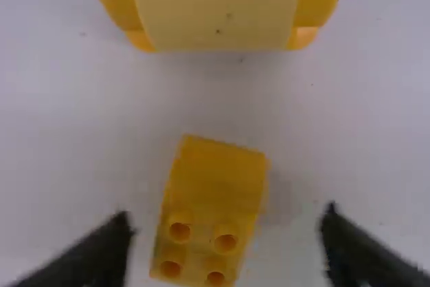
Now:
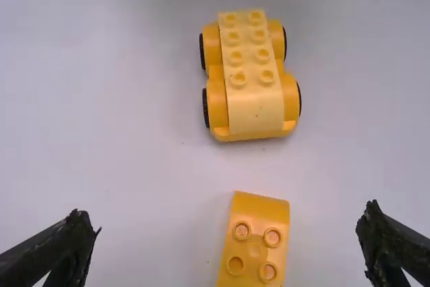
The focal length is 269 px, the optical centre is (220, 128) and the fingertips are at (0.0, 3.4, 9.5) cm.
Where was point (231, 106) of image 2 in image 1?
out of view
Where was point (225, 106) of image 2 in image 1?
out of view
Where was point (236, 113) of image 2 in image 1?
[158, 4]
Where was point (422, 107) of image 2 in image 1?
out of view
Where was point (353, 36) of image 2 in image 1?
out of view
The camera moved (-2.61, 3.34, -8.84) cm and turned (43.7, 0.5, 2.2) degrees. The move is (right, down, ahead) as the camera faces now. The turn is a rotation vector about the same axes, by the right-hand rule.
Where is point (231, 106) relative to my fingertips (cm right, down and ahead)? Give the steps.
Same point in image 1: out of view, so can't triangulate
Depth ≈ 15.4 cm
Right of the camera = (x - centre x) × depth / focal length = (231 - 220) × 15.4 / 269 = 0.6 cm
Down from the camera = (y - centre y) × depth / focal length = (106 - 128) × 15.4 / 269 = -1.3 cm
From the fingertips = (right, down, depth) - fingertips = (0.6, -1.3, 15.4) - (0.0, 3.4, 9.5) = (0.6, -4.7, 5.9) cm
Would the fingertips close on that exact spot? no
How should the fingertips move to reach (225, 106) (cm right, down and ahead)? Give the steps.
Same point in image 1: out of view, so can't triangulate
Depth ≈ 16.0 cm
Right of the camera = (x - centre x) × depth / focal length = (225 - 220) × 16.0 / 269 = 0.3 cm
Down from the camera = (y - centre y) × depth / focal length = (106 - 128) × 16.0 / 269 = -1.3 cm
From the fingertips = (right, down, depth) - fingertips = (0.3, -1.3, 16.0) - (0.0, 3.4, 9.5) = (0.3, -4.7, 6.5) cm
Would the fingertips close on that exact spot? no
